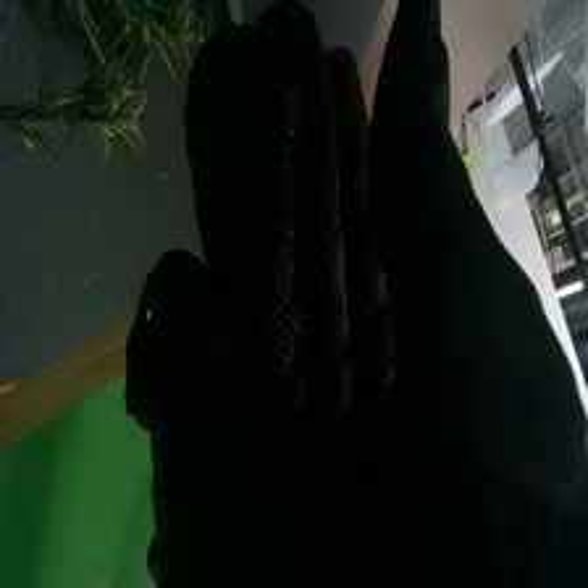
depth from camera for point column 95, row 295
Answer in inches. 9.1 inches
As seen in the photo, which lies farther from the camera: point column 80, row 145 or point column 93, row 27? point column 80, row 145
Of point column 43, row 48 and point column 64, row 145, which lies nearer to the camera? point column 43, row 48
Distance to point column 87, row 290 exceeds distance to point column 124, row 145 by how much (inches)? 2.7 inches
